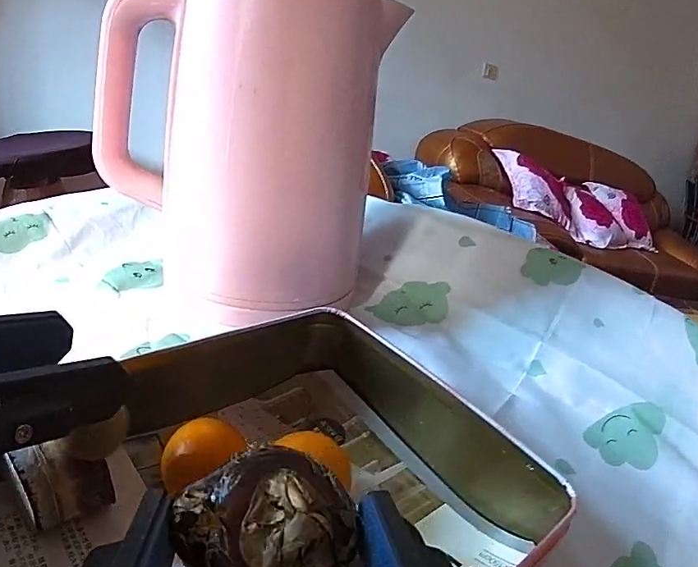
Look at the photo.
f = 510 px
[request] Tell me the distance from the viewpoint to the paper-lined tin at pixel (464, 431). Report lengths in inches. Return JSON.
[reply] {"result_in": 8}
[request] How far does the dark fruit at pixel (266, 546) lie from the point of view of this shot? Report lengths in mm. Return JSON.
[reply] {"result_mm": 94}
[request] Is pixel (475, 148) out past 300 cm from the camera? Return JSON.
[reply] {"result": false}
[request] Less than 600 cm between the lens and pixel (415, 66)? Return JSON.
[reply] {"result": true}
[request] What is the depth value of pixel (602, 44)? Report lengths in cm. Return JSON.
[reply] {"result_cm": 283}
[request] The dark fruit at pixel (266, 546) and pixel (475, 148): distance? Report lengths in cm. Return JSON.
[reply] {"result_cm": 256}
